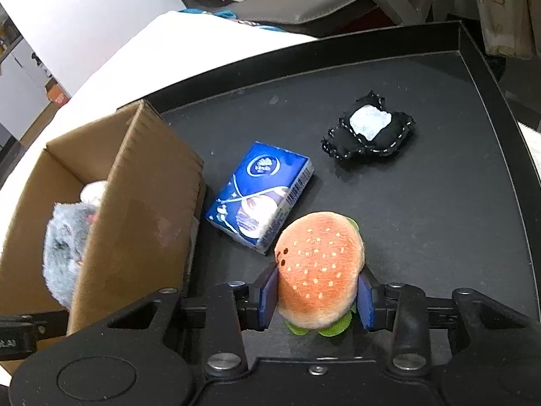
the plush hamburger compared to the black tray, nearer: plush hamburger
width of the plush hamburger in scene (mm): 33
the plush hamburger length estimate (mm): 49
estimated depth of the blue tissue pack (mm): 200
